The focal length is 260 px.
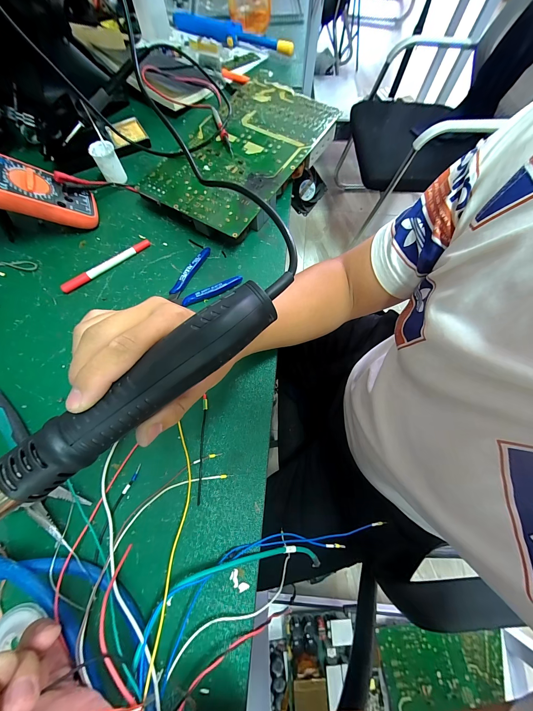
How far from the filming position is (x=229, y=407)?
1.050ft

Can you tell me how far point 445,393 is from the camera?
0.806 ft

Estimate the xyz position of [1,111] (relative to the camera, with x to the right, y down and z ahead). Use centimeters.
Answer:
(-43.9, -40.4, 43.3)

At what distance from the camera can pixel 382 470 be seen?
1.123ft

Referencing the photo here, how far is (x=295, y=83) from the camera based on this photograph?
1.954 ft

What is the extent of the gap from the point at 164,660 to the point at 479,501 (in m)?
0.310

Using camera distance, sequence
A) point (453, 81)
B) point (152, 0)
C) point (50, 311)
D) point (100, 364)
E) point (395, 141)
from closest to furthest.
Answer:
point (100, 364) < point (50, 311) < point (152, 0) < point (395, 141) < point (453, 81)

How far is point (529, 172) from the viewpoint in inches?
7.63

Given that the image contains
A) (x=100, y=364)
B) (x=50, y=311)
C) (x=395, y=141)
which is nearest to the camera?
(x=100, y=364)

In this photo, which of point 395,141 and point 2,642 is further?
point 395,141

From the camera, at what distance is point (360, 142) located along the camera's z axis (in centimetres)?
106.1

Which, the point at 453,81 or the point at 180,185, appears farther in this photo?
the point at 453,81

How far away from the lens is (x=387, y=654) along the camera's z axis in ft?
2.116

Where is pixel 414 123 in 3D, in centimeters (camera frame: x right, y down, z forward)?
(63.1, -98.6, 111.1)

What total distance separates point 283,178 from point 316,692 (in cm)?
103.3

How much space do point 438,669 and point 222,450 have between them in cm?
86.1

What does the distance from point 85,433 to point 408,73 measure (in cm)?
212.9

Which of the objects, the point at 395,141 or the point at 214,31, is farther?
the point at 395,141

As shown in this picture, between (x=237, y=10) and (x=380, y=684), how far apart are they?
168.7 cm

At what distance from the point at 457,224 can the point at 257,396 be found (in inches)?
10.59

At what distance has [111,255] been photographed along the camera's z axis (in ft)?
1.331

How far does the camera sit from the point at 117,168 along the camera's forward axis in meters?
0.437

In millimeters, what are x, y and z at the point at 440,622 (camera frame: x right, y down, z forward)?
(239, 368, 359)
